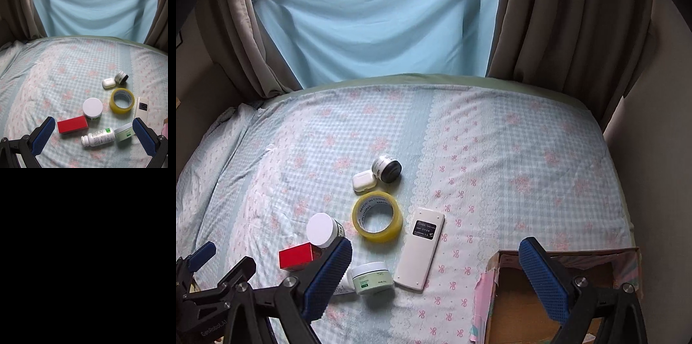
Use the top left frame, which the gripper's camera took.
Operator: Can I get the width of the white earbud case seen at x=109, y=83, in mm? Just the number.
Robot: 60
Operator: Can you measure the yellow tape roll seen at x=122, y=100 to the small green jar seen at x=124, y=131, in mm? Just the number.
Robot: 149
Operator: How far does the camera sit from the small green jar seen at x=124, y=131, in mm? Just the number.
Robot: 255
